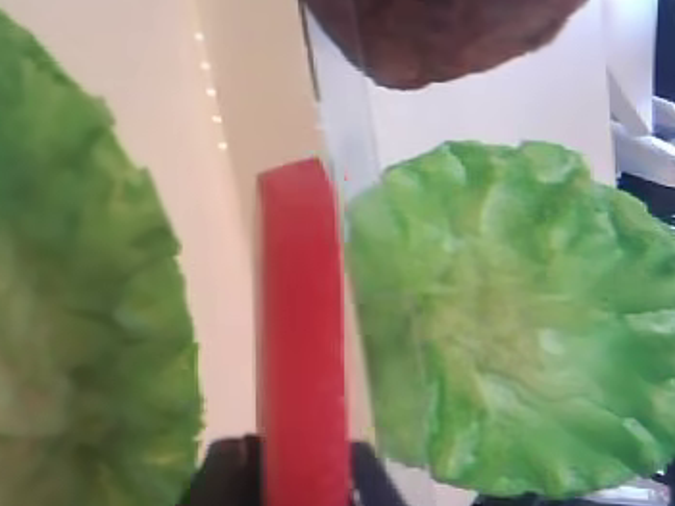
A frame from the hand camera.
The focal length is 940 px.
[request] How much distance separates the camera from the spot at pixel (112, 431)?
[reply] 6.5 in
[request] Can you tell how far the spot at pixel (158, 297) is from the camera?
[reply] 6.9 in
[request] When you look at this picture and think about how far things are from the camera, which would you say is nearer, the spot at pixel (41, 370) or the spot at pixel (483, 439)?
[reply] The spot at pixel (41, 370)
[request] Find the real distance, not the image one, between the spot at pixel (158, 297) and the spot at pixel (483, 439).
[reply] 6.2 in
